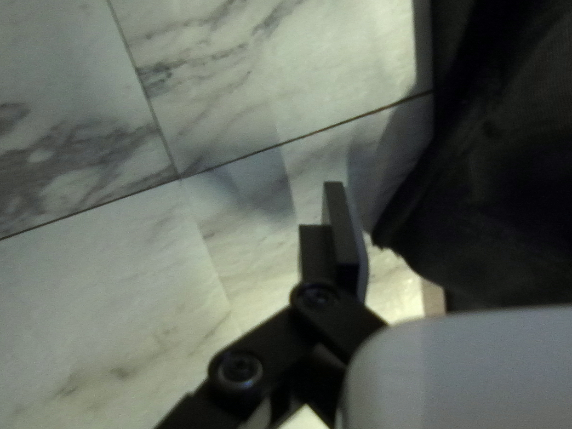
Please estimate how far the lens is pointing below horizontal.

Approx. 73 deg.

